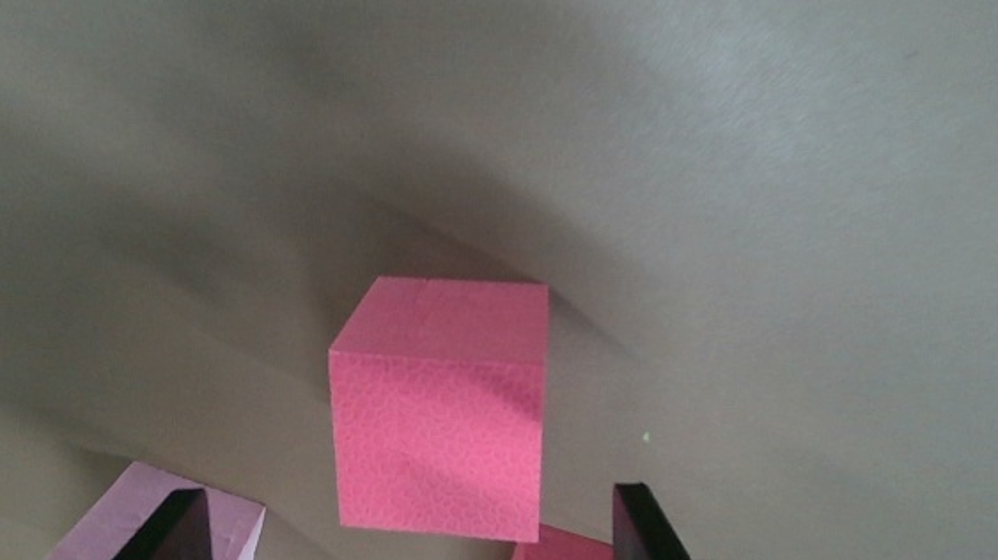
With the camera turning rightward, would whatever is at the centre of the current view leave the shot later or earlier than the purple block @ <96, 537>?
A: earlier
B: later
B

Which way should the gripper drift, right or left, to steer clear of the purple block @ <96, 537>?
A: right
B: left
A

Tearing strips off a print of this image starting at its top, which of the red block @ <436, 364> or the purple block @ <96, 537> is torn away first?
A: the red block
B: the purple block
A

